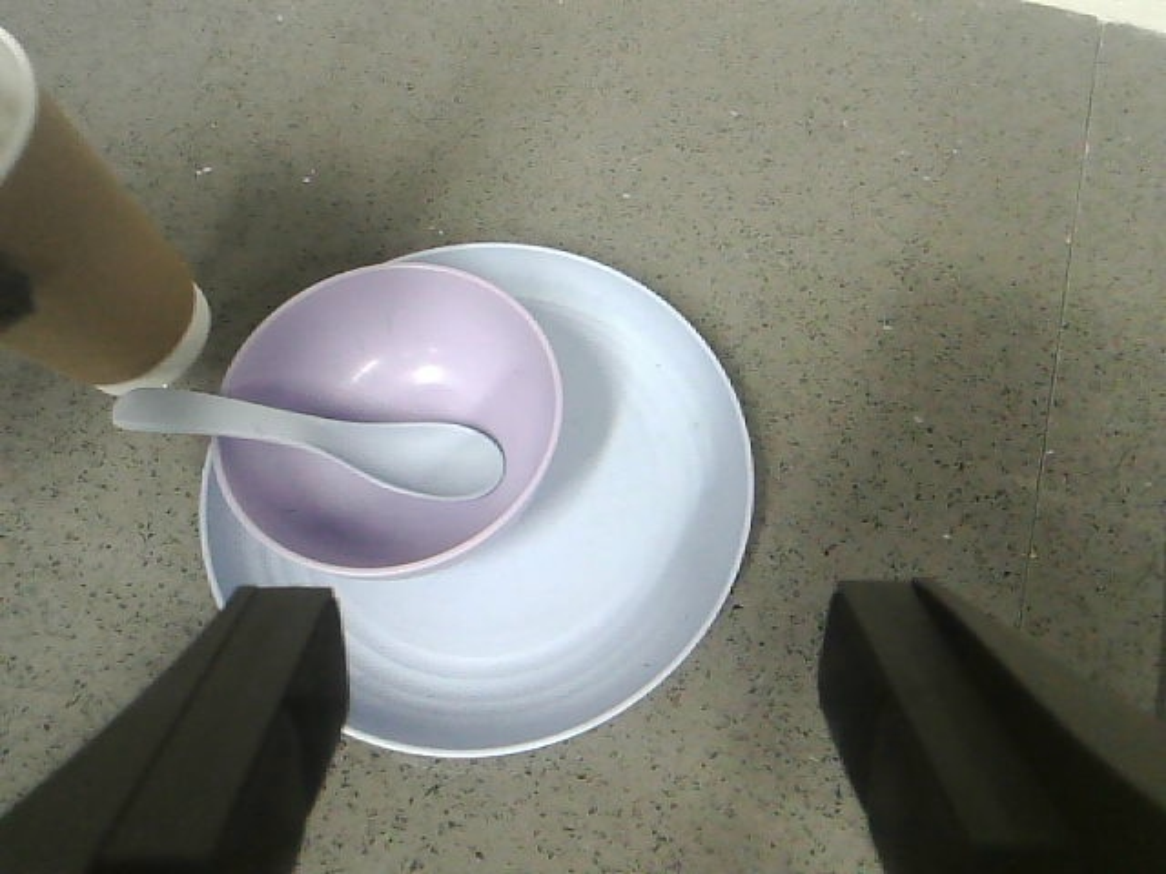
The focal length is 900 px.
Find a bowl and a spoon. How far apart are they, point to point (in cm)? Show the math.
Bowl: at (387, 341), depth ~ 39.6 cm
Spoon: at (427, 459), depth ~ 38.8 cm
Difference in the image plane ~ 5.5 cm
Depth difference = 39.6 - 38.8 = 0.8 cm
Straight-line distance = sqrt(difference in the image plane**2 + depth difference**2) = sqrt(5.5**2 + 0.8**2) = 5.6 cm
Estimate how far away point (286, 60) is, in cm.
52.4
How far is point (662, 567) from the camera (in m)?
0.369
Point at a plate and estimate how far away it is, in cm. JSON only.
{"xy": [516, 647], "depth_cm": 36.0}
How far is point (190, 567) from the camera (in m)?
0.383
